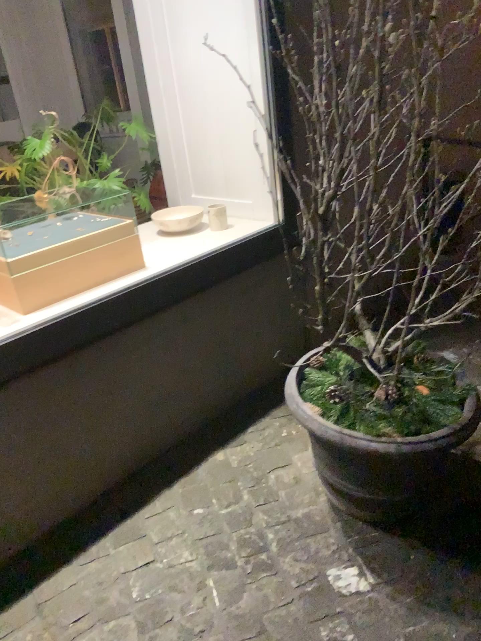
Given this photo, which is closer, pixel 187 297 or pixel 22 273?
pixel 22 273

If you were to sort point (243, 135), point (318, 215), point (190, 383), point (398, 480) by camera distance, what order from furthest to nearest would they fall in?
point (243, 135)
point (190, 383)
point (318, 215)
point (398, 480)

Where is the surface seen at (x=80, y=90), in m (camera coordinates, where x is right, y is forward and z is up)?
(-0.64, 2.15, 0.90)

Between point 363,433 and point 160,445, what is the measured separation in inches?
32.9

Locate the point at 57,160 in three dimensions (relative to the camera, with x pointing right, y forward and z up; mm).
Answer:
(-825, 2432, 696)

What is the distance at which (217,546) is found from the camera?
1613 millimetres

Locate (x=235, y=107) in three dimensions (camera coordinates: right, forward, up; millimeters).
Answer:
(-17, 2293, 881)

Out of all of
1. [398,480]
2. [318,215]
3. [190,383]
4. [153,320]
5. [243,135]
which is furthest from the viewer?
[243,135]

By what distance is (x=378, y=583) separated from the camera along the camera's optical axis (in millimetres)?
1475

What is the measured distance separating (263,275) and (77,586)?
1276mm

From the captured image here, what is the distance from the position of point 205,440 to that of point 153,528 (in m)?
0.44

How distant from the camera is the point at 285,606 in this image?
4.68ft

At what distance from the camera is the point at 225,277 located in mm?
2027

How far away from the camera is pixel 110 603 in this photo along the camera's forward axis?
57.6 inches

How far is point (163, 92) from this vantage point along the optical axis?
2551 mm

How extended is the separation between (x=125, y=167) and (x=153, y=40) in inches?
27.3

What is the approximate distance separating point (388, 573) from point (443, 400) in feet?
1.67

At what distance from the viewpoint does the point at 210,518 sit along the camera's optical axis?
5.61ft

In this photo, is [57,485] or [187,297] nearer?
[57,485]

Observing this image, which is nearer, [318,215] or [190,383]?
[318,215]

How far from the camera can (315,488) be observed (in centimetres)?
179

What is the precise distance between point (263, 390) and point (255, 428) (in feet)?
0.89

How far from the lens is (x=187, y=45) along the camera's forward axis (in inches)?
92.1
